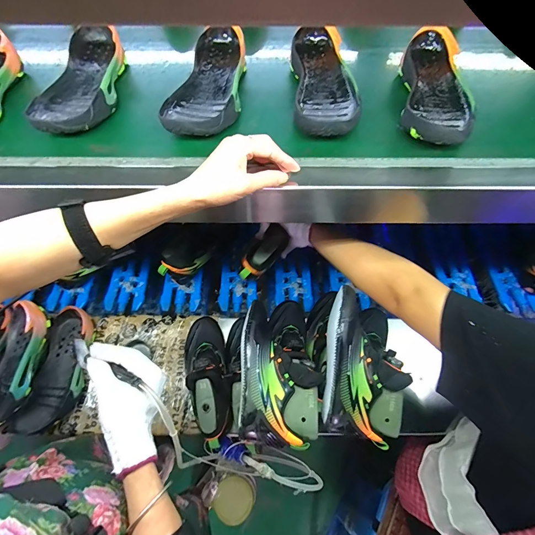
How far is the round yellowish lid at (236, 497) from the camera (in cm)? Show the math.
Endpoints: (233, 474), (233, 526)
Real size ≈ 9.7 cm
Size in pixels = 526 − 474 = 52 px
Focal length ≈ 310 px
Distance = focal length × real size ÷ size in pixels = 310 × 9.7 ÷ 52 = 57.8 cm
